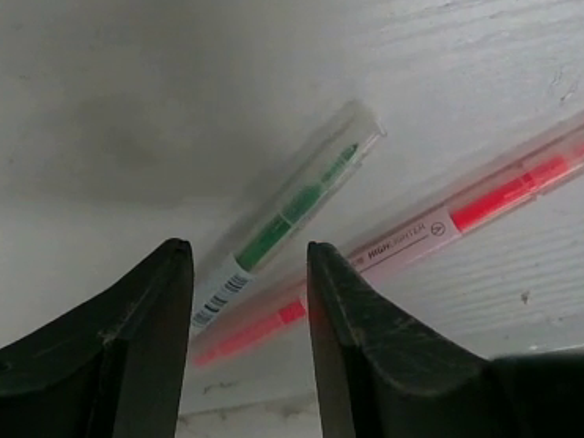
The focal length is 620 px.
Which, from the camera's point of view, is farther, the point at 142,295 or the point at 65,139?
the point at 65,139

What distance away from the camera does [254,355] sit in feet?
0.66

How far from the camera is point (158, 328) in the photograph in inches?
4.24

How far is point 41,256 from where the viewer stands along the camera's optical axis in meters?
0.17

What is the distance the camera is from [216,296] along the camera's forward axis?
0.18 m

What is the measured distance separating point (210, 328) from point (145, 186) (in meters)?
0.05

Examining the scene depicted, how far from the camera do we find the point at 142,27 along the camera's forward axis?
13.2cm

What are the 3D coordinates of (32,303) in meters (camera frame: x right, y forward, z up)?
(-0.078, 0.185, -0.025)

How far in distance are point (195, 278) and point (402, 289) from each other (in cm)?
6.0

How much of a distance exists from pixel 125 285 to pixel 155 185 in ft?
0.17

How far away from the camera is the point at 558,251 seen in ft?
0.57

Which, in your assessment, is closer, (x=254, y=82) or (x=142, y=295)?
(x=142, y=295)

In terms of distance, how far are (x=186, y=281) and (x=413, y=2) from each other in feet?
0.26

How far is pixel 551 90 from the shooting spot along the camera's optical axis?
0.470ft

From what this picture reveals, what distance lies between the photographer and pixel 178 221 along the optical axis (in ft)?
0.54

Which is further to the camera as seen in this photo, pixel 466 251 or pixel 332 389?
pixel 466 251

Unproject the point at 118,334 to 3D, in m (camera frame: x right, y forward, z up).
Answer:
(-0.025, 0.088, -0.016)

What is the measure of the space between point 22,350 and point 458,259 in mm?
125

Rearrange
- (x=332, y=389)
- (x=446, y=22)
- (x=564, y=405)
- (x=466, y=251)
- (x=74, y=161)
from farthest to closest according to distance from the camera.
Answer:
(x=466, y=251) → (x=74, y=161) → (x=446, y=22) → (x=332, y=389) → (x=564, y=405)

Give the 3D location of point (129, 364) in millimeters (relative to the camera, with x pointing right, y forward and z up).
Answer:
(-23, 87, -21)

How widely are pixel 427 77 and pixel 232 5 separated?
4.7 cm

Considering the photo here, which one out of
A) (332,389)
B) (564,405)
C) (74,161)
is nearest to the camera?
(564,405)

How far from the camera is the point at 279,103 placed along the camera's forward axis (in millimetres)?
144
